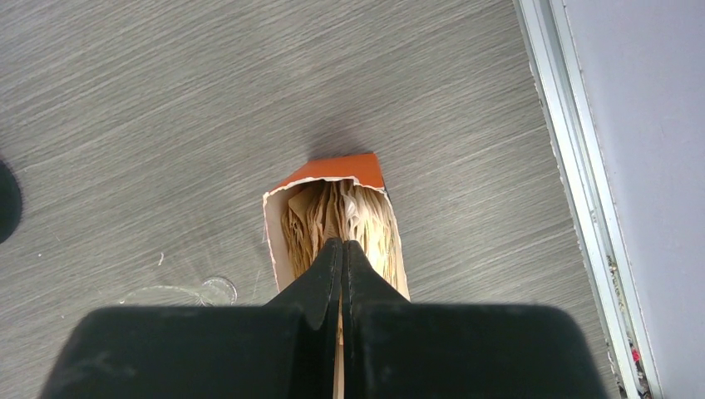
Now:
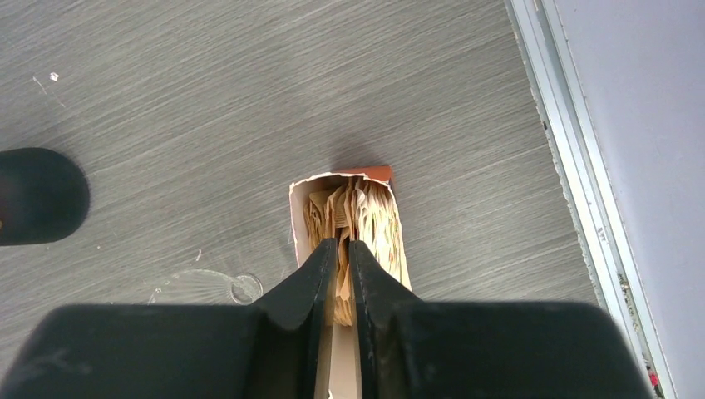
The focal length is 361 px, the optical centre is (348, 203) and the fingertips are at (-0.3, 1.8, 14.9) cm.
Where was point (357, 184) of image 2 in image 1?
[345, 190]
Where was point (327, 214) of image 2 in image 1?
[310, 224]
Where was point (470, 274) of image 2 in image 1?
[461, 267]
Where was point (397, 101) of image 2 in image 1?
[381, 79]
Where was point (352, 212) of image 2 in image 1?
[340, 223]
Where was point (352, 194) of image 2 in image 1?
[340, 202]
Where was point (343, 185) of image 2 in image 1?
[328, 190]
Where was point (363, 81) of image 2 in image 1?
[342, 55]
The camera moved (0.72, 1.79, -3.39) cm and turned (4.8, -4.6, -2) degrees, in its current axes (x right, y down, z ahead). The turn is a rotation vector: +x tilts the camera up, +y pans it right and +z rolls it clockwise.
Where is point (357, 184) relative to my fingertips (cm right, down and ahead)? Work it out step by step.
Same point in image 1: (345, 190)
Lens distortion: small
Without the rotation = (345, 190) rotated by (-4.8, 4.6, 2) degrees = (374, 221)
Shift in y = 221 - 184 = 37 px
Pixels from centre = 221 - 203 = 18 px
Depth = (focal length × move down - pixels from centre × move ahead) / shift = (361 × 1.79 - 18 × (-3.39)) / 37 = (646.19 - (-61.02)) / 37 = 707.21 / 37 = 19.1 cm
Right of the camera = (x - centre x) × depth / focal length = (357 - 348) × 19.1 / 361 = 0.5 cm
Down from the camera = (y - centre y) × depth / focal length = (184 - 203) × 19.1 / 361 = -1.0 cm
From the fingertips = (right, down, depth) - fingertips = (0.5, -1.0, 19.1) - (-0.3, 1.8, 14.9) = (0.8, -2.8, 4.2) cm
Between the fingers? no
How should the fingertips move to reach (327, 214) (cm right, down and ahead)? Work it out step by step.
Same point in image 1: (310, 224)
Lens distortion: small
Without the rotation = (310, 224) rotated by (-4.8, 4.6, 2) degrees = (338, 254)
Shift in y = 254 - 214 = 40 px
Pixels from centre = 254 - 203 = 51 px
Depth = (focal length × move down - pixels from centre × move ahead) / shift = (361 × 1.79 - 51 × (-3.39)) / 40 = (646.19 - (-172.89)) / 40 = 819.08 / 40 = 20.5 cm
Right of the camera = (x - centre x) × depth / focal length = (327 - 348) × 20.5 / 361 = -1.2 cm
Down from the camera = (y - centre y) × depth / focal length = (214 - 203) × 20.5 / 361 = 0.6 cm
From the fingertips = (right, down, depth) - fingertips = (-1.2, 0.6, 20.5) - (-0.3, 1.8, 14.9) = (-0.9, -1.2, 5.6) cm
Between the fingers? no
